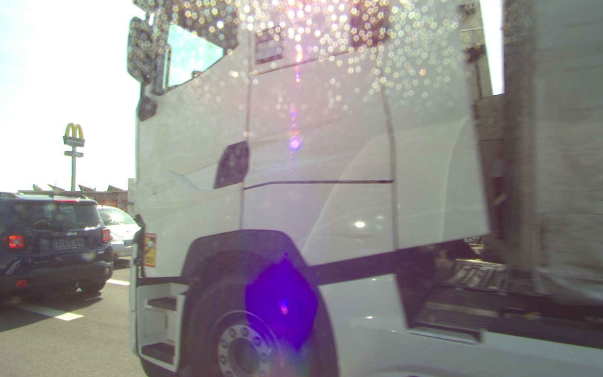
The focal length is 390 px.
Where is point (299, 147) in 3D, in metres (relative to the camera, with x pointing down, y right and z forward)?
(-0.23, -0.01, 2.34)

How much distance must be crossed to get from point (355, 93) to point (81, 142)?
62.3 meters

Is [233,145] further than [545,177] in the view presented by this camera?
Yes

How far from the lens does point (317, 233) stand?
222cm

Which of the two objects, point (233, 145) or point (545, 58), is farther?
point (233, 145)

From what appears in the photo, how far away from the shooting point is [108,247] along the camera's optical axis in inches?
249

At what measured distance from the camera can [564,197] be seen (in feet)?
5.43

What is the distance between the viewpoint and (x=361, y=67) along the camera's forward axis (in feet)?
7.04

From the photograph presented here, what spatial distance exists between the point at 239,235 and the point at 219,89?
95 centimetres

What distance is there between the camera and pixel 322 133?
7.37 ft

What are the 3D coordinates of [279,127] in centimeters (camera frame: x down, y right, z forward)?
(-36, -14, 241)

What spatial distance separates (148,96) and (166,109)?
0.54ft

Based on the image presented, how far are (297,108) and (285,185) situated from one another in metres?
0.44

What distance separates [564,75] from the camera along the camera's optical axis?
1.66 metres

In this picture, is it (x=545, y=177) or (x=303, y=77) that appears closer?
(x=545, y=177)

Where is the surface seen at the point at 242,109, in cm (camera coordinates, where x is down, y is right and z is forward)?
(-49, -38, 253)

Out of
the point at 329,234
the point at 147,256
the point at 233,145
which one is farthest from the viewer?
the point at 147,256

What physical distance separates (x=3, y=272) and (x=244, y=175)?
4.52 m

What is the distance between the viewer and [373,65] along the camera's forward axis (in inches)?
82.5

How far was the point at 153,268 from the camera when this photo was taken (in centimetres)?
909

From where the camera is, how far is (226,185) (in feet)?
8.47

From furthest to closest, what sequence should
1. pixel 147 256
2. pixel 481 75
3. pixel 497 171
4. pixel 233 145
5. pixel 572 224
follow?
1. pixel 147 256
2. pixel 233 145
3. pixel 497 171
4. pixel 481 75
5. pixel 572 224

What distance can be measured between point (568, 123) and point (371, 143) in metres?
0.85
